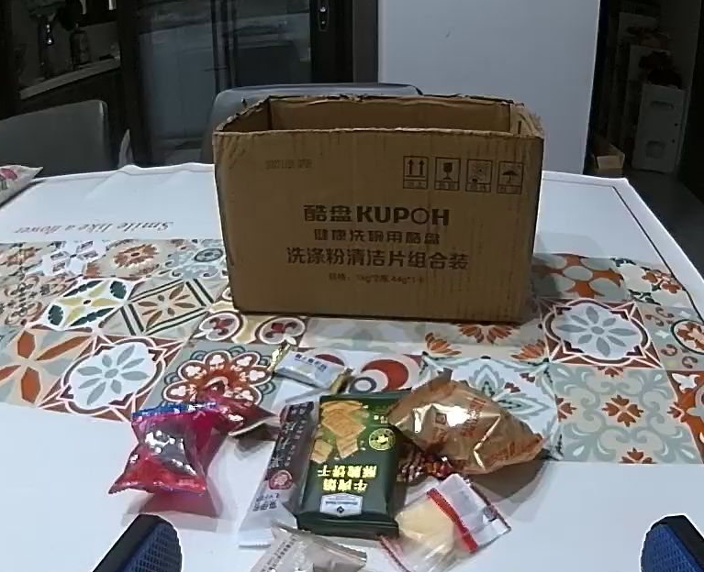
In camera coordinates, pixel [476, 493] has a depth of 27.9 centimeters.
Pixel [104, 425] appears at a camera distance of 35.0 centimeters.
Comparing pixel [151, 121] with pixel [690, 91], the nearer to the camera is pixel [151, 121].
